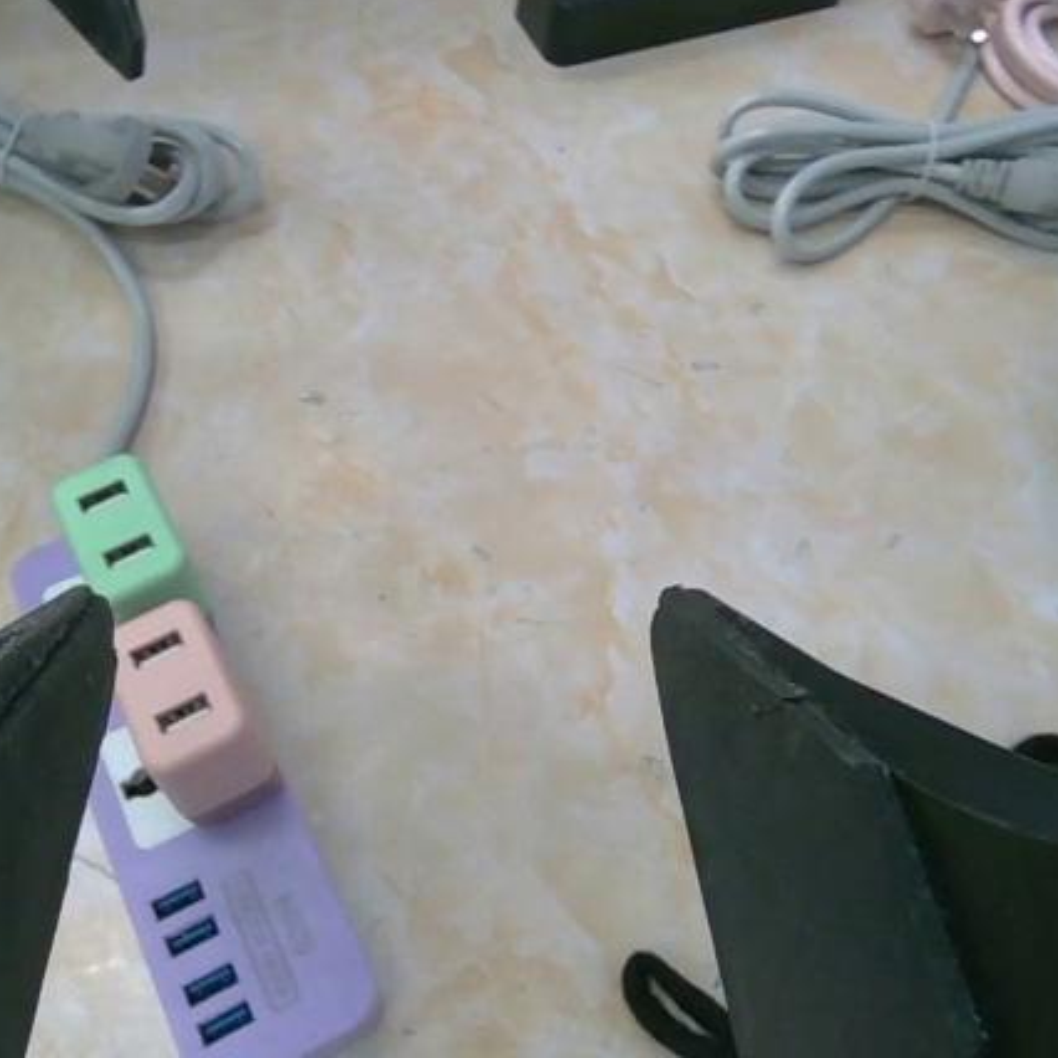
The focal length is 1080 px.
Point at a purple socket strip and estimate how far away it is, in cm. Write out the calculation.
Pixel: (259, 969)
Edges: (130, 914), (313, 845)
Apparent size = √((313 - 130)² + (914 - 845)²) = 196 px
True size ≈ 4.8 cm
Depth = focal length × true size / apparent size = 1080 × 4.8 / 196 = 26.4 cm
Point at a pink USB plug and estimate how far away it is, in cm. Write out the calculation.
Pixel: (202, 746)
Edges: (138, 618), (231, 811)
Apparent size = √((231 - 138)² + (811 - 618)²) = 214 px
True size ≈ 5.2 cm
Depth = focal length × true size / apparent size = 1080 × 5.2 / 214 = 26.2 cm
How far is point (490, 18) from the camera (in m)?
0.506
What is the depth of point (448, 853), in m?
0.304
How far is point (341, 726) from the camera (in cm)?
32.3
